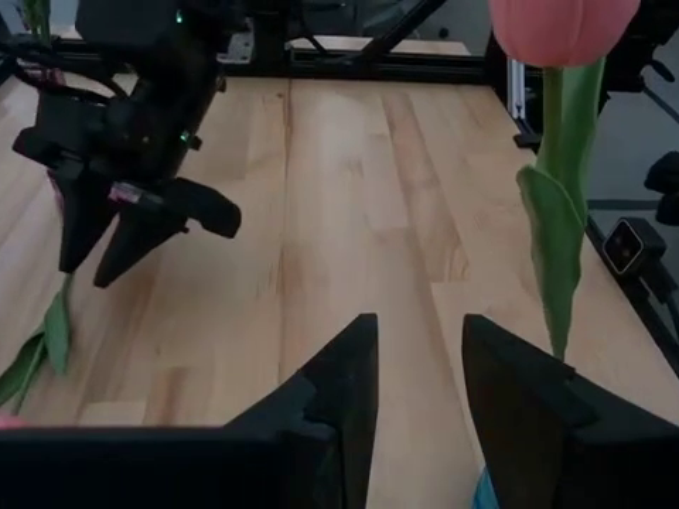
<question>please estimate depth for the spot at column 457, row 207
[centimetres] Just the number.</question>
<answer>51.9</answer>
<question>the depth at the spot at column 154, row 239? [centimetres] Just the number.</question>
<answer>38.8</answer>
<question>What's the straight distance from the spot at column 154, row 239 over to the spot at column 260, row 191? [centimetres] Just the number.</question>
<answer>16.3</answer>
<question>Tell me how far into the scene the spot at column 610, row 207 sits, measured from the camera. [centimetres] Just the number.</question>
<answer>186.9</answer>
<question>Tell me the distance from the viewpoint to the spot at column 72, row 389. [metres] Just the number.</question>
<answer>0.354</answer>
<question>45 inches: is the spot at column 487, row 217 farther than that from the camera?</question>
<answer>no</answer>
